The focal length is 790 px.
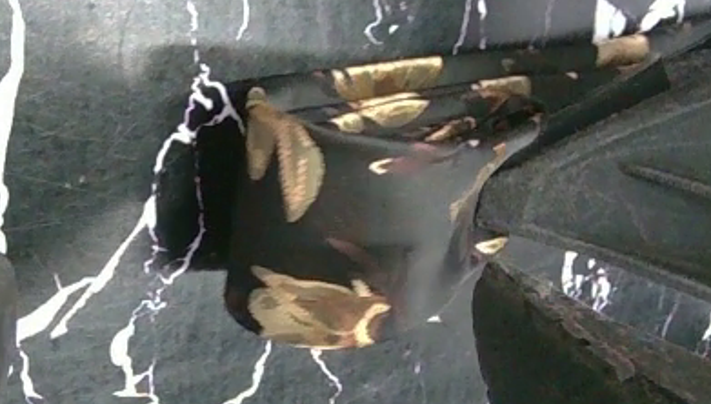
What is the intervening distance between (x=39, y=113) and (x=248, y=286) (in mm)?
56

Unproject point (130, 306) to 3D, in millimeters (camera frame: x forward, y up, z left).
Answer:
(175, -24, 51)

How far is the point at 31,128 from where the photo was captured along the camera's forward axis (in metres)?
0.15

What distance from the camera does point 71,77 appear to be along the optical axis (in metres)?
0.15

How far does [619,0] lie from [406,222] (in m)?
0.14

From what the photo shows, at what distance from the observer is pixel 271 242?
0.528 feet

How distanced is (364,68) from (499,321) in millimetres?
82

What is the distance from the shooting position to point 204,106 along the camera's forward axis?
0.561ft

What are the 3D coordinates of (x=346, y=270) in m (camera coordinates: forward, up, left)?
(0.160, -0.014, 0.002)

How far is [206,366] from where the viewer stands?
0.641 ft

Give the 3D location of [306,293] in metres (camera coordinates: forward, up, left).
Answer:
(0.162, -0.019, 0.010)

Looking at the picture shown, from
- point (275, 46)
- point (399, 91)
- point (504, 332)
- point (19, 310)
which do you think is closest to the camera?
point (504, 332)

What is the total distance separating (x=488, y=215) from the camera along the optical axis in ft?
0.65

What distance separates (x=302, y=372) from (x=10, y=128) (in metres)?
0.11

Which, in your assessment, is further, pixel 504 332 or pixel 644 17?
pixel 644 17

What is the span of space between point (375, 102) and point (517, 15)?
6.1 cm

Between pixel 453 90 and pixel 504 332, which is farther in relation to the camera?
pixel 453 90

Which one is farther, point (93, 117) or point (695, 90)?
point (695, 90)

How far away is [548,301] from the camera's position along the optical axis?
0.12 metres

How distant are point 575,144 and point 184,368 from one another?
0.352ft

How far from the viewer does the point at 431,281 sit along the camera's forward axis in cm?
17.2

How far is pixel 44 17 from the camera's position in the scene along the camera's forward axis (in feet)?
0.46

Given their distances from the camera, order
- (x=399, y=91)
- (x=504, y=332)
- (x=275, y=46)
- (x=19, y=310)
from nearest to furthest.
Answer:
(x=504, y=332)
(x=19, y=310)
(x=275, y=46)
(x=399, y=91)
